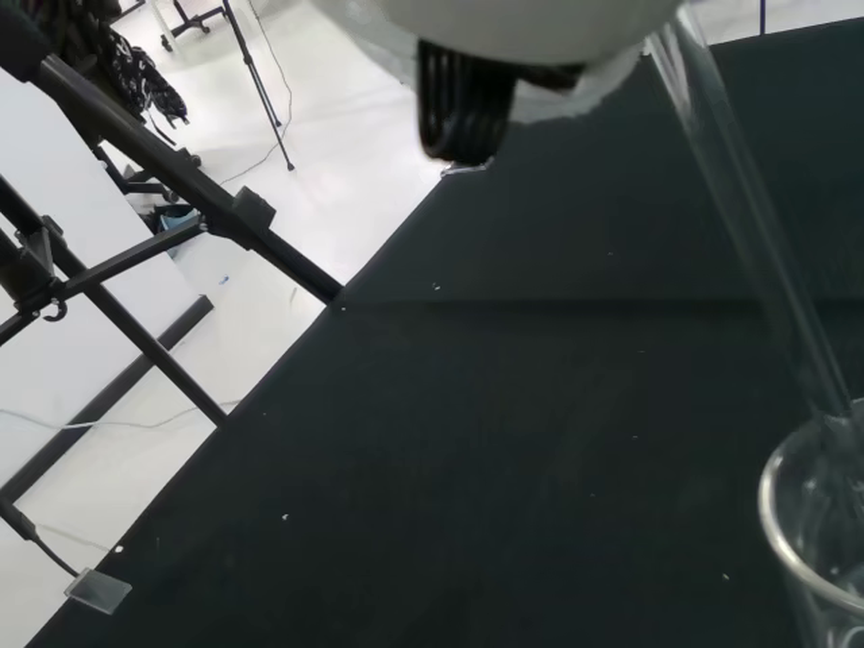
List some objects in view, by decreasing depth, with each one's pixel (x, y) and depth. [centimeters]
1. black tripod: [38, 272], 63.8 cm
2. clear glass beaker: [812, 517], 22.4 cm

